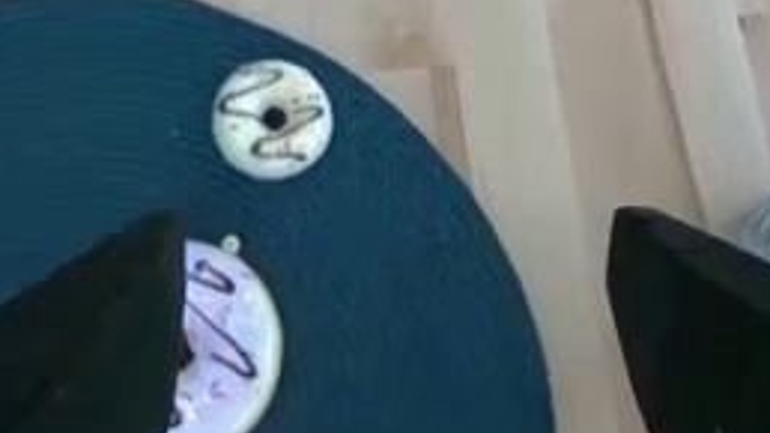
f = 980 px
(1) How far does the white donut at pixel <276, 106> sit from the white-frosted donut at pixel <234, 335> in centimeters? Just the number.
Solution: 9.6
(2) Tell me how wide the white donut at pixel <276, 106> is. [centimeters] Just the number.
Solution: 4.9
